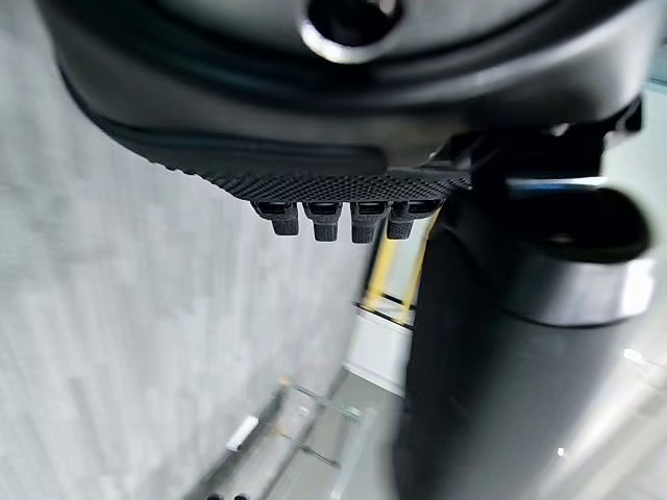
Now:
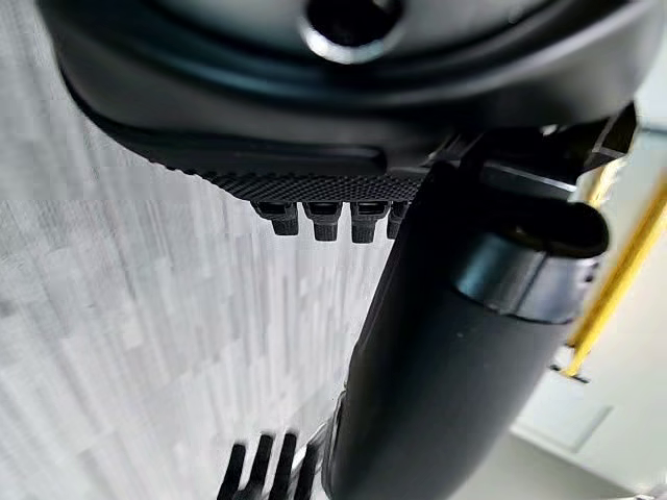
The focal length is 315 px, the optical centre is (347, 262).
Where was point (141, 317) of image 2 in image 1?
[142, 260]
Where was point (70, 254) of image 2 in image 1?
[99, 194]
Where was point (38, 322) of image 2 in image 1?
[66, 249]
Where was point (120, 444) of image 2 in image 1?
[108, 377]
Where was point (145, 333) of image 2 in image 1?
[143, 276]
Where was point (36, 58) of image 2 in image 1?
hidden
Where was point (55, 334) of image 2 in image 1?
[77, 263]
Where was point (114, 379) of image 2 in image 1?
[113, 314]
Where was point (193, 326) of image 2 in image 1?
[180, 276]
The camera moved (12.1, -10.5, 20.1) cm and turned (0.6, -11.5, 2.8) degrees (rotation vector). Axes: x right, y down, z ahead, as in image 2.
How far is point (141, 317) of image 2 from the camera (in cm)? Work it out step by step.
In image 1: (142, 260)
Lens distortion: small
Without the rotation = (142, 260) rotated by (-0.6, 11.5, -2.8) degrees = (223, 271)
Shift in x = 223 - 141 = 82 px
Pixels from centre = 223 - 347 = -124 px
Depth = (focal length × move right - pixels from centre × move ahead) / shift = (315 × 12.1 - (-124) × 20.1) / 82 = (3811.5 - (-2492.4)) / 82 = 6303.9 / 82 = 76.9 cm
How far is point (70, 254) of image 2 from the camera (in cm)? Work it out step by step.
In image 1: (99, 194)
Lens distortion: small
Without the rotation = (99, 194) rotated by (-0.6, 11.5, -2.8) degrees = (186, 215)
Shift in x = 186 - 70 = 116 px
Pixels from centre = 186 - 347 = -161 px
Depth = (focal length × move right - pixels from centre × move ahead) / shift = (315 × 12.1 - (-161) × 20.1) / 116 = (3811.5 - (-3236.1)) / 116 = 7047.6 / 116 = 60.8 cm
